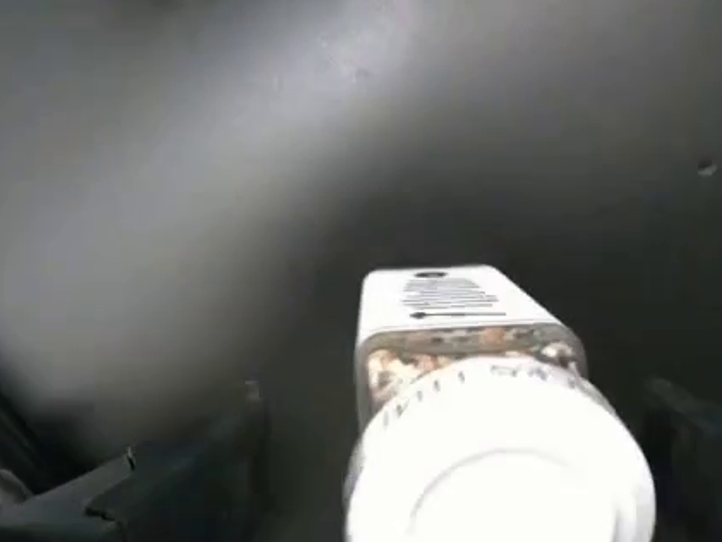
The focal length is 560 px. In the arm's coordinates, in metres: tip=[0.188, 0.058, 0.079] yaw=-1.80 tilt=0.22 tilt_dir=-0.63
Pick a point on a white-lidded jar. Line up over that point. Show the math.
White-lidded jar: at (499, 489)
Going straight down, the gripper lands at: (452, 410)
Gap right in the picture ≈ 0.001 m
Gap up in the picture ≈ -0.001 m
Picture right, in the arm's axes = (cos(yaw), sin(yaw)) = (cos(-1.80), sin(-1.80)) = (-0.227, -0.974)
Picture up, in the arm's axes = (-sin(yaw), cos(yaw)) = (0.974, -0.227)
Move = gap right × picture right + gap up × picture up = 0.001 × (-0.227, -0.974) + (-0.001) × (0.974, -0.227) = (-0.001, -0.001) m
Goal = tip + move = (0.188, 0.058) + (-0.001, -0.001) = (0.187, 0.057) m
Length of the move = √((-0.001)² + (-0.001)²) = 0.001 m
Lined up before the move (within 0.02 m)? 0.001 < 0.02, so yes
